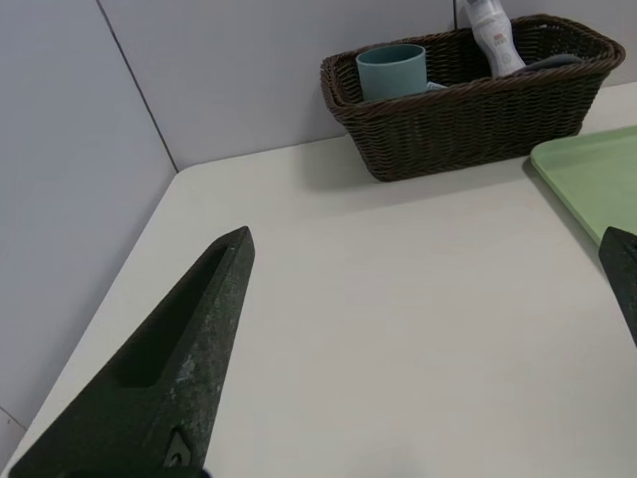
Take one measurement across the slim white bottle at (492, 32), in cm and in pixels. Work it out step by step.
Actual size ~ 4.1 cm
Endpoints: (475, 39), (510, 26)
Apparent size = sqrt((510 - 475)**2 + (39 - 26)**2) = 37 px
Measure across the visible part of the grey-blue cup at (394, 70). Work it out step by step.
Actual size ~ 6.7 cm
Endpoints: (360, 75), (426, 66)
Apparent size = sqrt((426 - 360)**2 + (75 - 66)**2) = 67 px
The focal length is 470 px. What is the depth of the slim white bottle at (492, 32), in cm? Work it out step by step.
Distance from the camera = focal length * actual size / apparent size = 470 * 4.1 / 37 = 52.1 cm
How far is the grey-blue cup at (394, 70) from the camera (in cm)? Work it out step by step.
Distance from the camera = focal length * actual size / apparent size = 470 * 6.7 / 67 = 47.0 cm
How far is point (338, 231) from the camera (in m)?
0.448
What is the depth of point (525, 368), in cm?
29.2
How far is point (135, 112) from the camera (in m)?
0.560
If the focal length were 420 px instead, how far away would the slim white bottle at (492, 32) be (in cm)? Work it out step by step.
Distance from the camera = focal length * actual size / apparent size = 420 * 4.1 / 37 = 46.5 cm
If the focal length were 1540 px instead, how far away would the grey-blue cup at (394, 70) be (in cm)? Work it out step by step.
Distance from the camera = focal length * actual size / apparent size = 1540 * 6.7 / 67 = 154.0 cm
